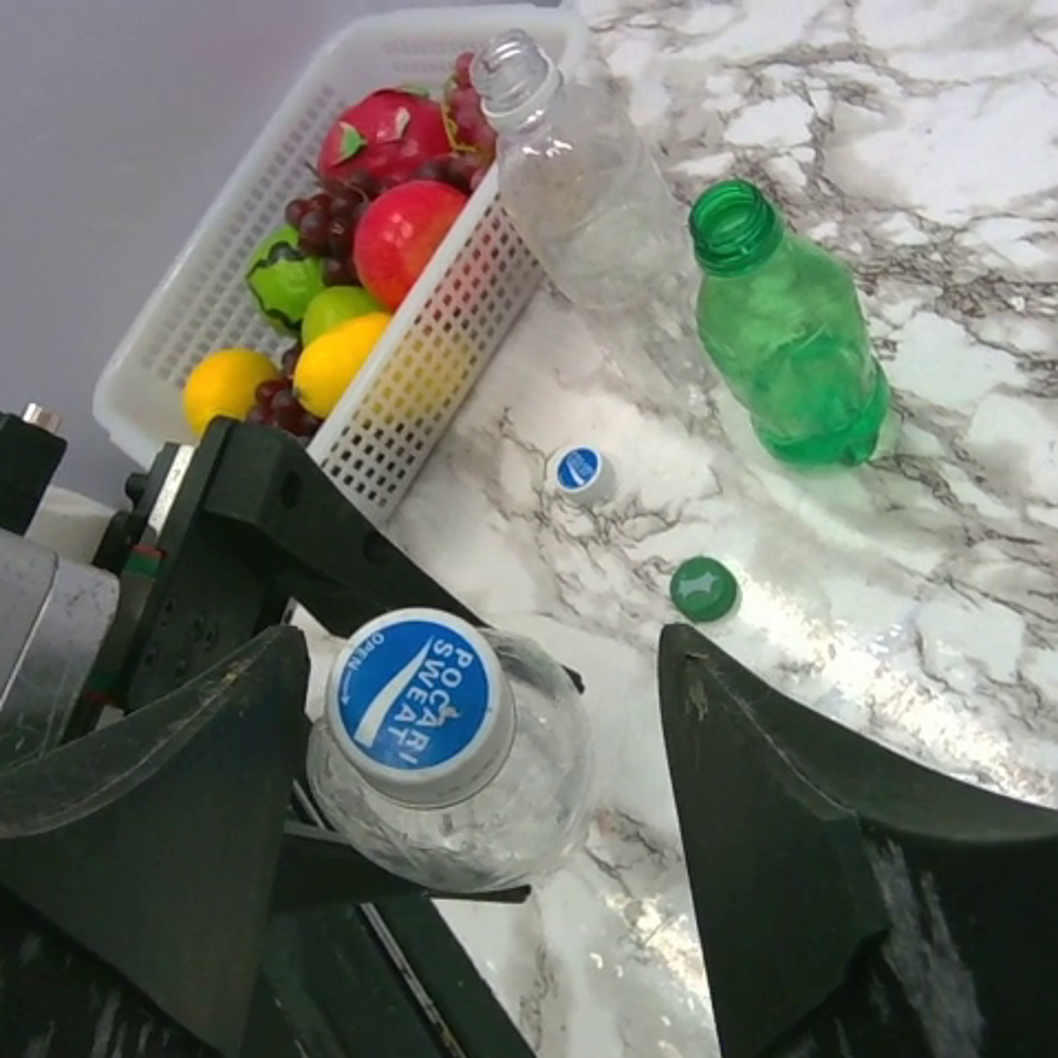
From the camera's spot, on which side of the green cap @ (702, 585) should I tell someone to look for the blue-and-white cap @ (417, 699), right or left? left
Which would more easily pass through a narrow gap, the green cap @ (702, 585) or the green bottle @ (776, 307)? the green cap
Leave the leftmost of the two items and take the other. Which one gets taken, the blue-and-white cap @ (417, 699) or the green cap @ (702, 585)? the green cap
In a Cartesian frame with y pointing up over the image, would subtracting the y of the green bottle @ (776, 307) from the y of the blue-and-white cap @ (417, 699) give a positive or negative number? negative
Would someone be mistaken to describe the green bottle @ (776, 307) as smaller than the green cap @ (702, 585)? yes
